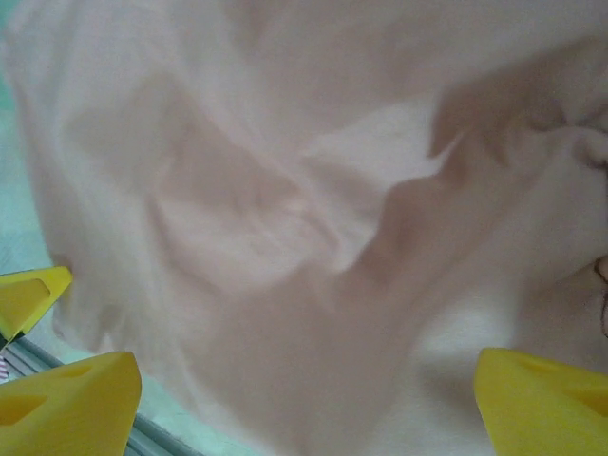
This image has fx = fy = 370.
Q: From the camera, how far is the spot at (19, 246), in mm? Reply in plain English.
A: Its depth is about 480 mm.
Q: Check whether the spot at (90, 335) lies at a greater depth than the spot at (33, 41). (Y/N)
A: Y
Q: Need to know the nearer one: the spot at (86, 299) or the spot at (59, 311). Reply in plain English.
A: The spot at (86, 299) is the nearer one.
